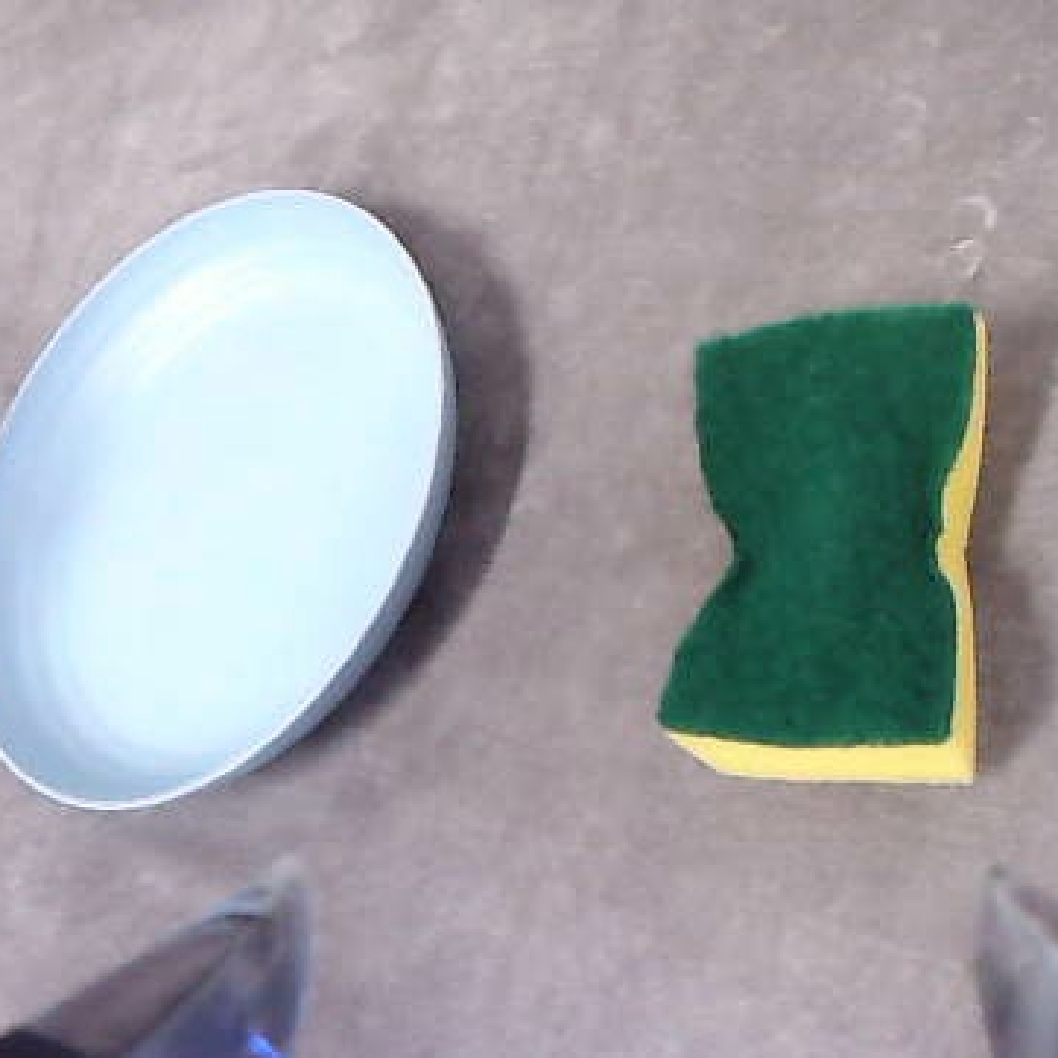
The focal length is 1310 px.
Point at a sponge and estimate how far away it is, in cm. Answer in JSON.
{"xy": [828, 656], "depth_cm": 27.7}
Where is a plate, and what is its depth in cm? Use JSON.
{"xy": [208, 501], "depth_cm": 42.3}
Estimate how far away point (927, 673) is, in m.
0.264
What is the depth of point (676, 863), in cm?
31.6
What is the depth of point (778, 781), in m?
0.309
